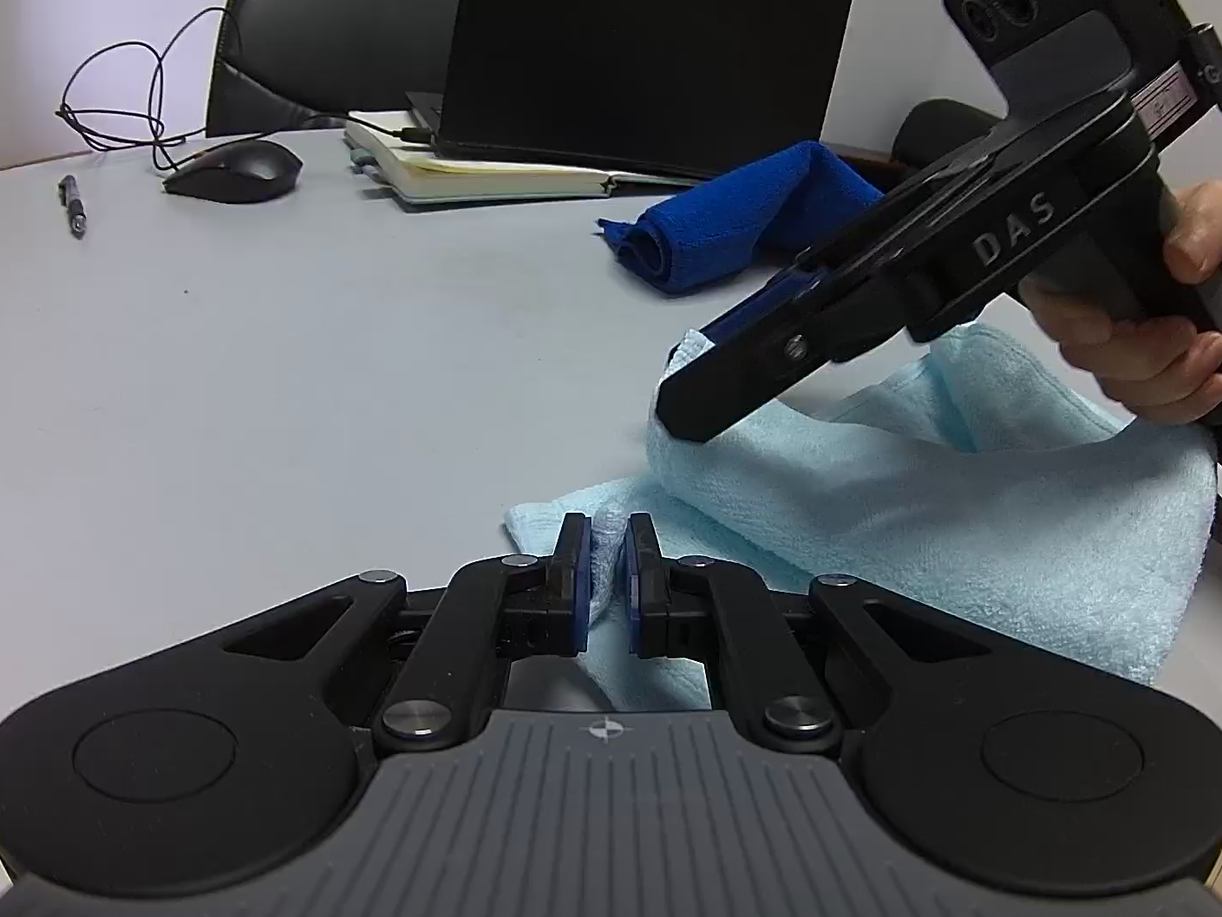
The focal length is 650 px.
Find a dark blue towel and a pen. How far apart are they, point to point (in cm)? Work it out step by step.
Dark blue towel: pixel (783, 200), depth ≈ 33.5 cm
Pen: pixel (70, 196), depth ≈ 32.2 cm
Difference in the image plane ≈ 46.9 cm
Depth difference = 33.5 − 32.2 = 1.3 cm
Total distance = √(difference in the image plane² + depth difference²) = √(46.9² + 1.3²) = 46.9 cm
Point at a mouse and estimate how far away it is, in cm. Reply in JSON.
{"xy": [244, 169], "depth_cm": 36.6}
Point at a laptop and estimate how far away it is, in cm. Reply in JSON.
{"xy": [643, 20], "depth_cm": 39.5}
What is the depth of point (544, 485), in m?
0.198
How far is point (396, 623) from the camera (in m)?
0.089
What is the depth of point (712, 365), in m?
0.158
